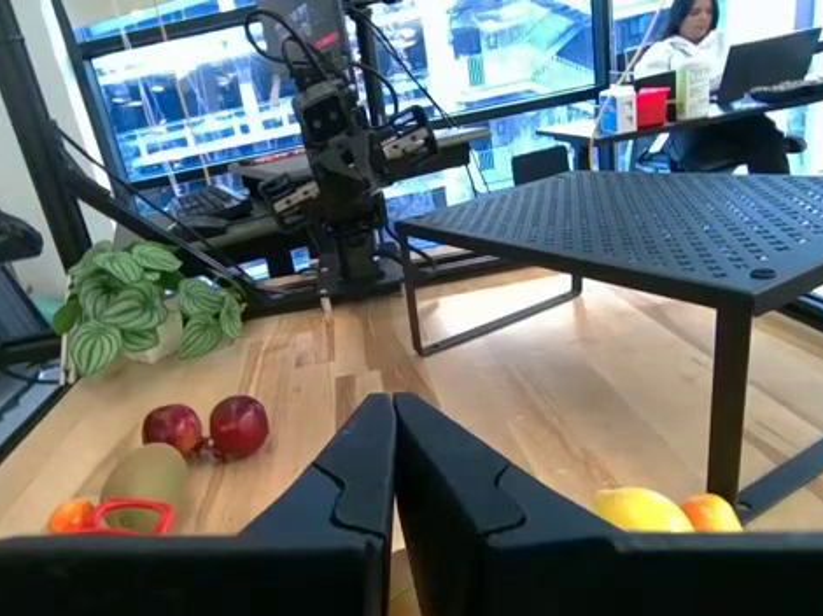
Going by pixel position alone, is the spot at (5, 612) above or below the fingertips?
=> In the image, the spot at (5, 612) is below the fingertips.
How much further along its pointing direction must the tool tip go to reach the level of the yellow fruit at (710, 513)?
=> Approximately 0.129 metres.
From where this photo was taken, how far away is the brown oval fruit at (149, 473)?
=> It's about 0.383 metres away.
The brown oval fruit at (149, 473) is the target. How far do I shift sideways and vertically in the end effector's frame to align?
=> You'd move 0.144 metres left and 0.178 metres down.
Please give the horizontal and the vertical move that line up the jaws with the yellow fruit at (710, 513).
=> Roughly 0.166 metres right and 0.131 metres down.
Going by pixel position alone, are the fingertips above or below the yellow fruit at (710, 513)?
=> In the 2D image, the fingertips are above the yellow fruit at (710, 513).
